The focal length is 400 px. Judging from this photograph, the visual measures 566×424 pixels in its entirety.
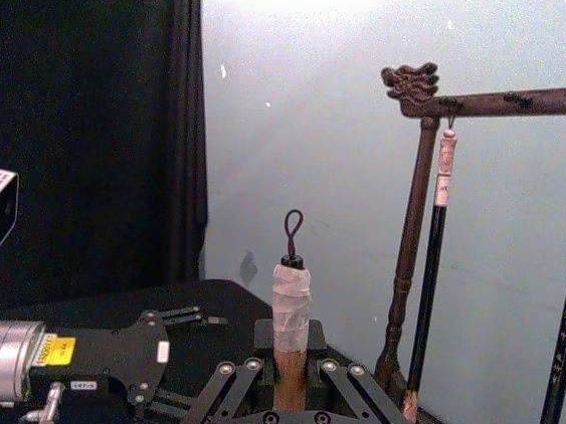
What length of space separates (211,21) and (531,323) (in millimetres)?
836

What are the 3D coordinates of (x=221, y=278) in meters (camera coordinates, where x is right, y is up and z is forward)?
(-0.143, -0.155, 0.917)

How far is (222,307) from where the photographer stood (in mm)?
726

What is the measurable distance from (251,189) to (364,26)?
1.215 ft

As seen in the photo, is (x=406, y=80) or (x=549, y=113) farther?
(x=406, y=80)

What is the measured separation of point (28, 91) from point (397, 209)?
0.701 metres

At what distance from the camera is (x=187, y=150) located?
923 millimetres

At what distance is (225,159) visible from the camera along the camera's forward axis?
86.7cm

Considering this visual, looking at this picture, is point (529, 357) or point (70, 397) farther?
point (529, 357)

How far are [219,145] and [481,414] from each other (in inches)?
26.93

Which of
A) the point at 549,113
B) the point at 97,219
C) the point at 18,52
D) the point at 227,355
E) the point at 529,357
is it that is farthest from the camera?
the point at 97,219

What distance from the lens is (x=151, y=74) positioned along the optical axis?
87.5 centimetres

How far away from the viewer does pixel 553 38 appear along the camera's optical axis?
13.90 inches

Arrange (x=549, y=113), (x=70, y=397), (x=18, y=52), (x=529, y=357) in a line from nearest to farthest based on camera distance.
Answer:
(x=549, y=113), (x=70, y=397), (x=529, y=357), (x=18, y=52)

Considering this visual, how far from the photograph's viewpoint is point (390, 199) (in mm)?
511

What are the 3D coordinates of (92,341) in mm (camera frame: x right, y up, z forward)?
(-150, -102, 308)

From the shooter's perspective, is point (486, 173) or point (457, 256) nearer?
point (486, 173)

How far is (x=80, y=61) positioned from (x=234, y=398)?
84.8cm

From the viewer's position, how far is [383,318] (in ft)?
1.743

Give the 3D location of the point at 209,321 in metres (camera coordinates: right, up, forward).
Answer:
(-0.066, -0.098, 0.357)

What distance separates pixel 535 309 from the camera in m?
0.381

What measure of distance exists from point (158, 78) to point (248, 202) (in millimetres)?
368

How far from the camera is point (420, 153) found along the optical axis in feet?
0.945
